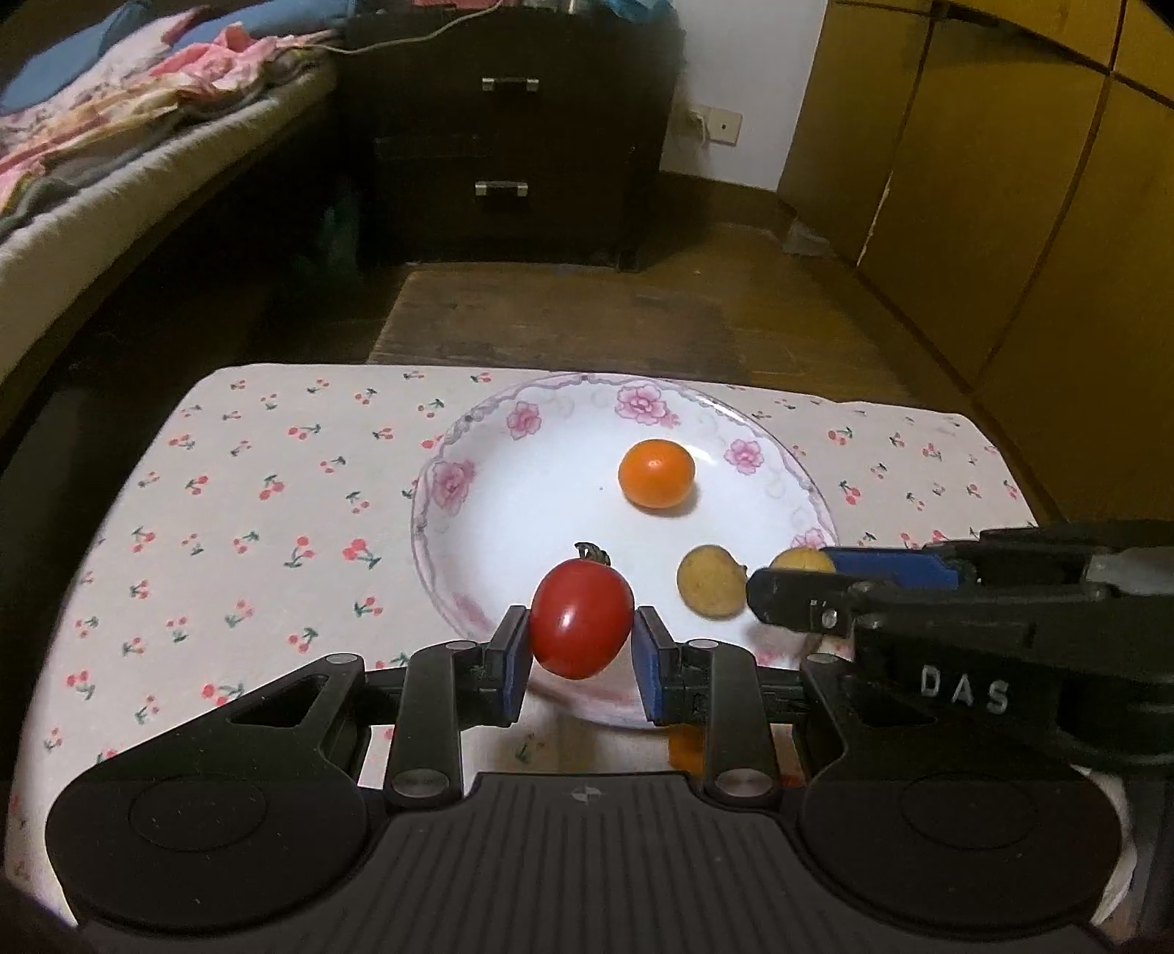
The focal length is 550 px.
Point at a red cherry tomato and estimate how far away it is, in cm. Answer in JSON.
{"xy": [582, 618], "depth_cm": 13.9}
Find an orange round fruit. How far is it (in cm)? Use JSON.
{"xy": [658, 475], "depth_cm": 24.8}
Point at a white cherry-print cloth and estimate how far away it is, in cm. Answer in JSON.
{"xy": [241, 500], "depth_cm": 23.8}
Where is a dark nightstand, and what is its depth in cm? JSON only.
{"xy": [505, 138], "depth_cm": 77.7}
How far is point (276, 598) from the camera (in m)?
0.208
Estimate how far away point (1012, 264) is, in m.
0.588
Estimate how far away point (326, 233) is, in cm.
74.5
